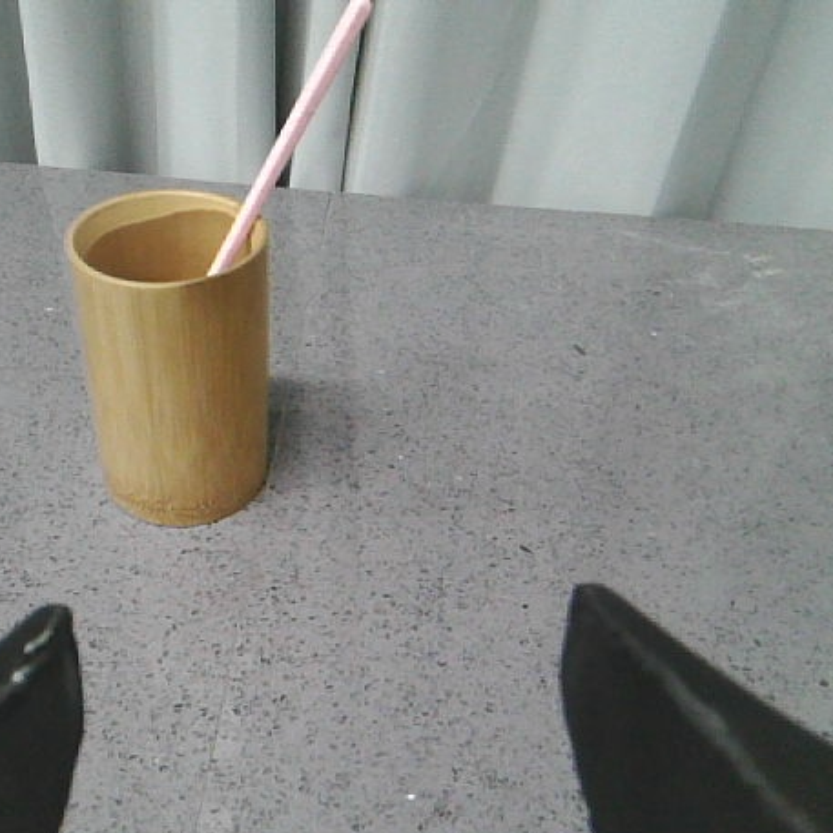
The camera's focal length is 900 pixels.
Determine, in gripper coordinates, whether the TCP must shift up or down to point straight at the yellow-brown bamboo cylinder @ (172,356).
down
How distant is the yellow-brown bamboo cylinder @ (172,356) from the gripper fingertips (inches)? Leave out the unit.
9.6
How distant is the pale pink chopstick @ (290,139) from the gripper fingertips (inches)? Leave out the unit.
11.1
